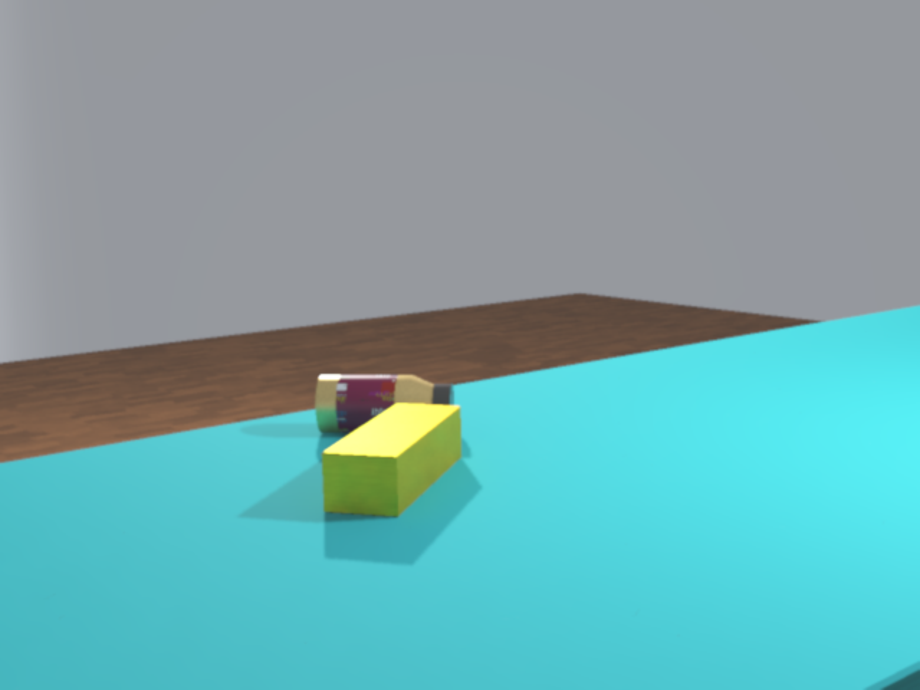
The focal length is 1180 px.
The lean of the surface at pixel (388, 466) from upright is 0 deg.
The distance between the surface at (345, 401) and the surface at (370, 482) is 190mm.
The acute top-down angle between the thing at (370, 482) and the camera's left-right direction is 74 deg.
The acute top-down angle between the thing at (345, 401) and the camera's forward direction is 84 deg.
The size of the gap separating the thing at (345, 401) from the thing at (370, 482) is 44mm.
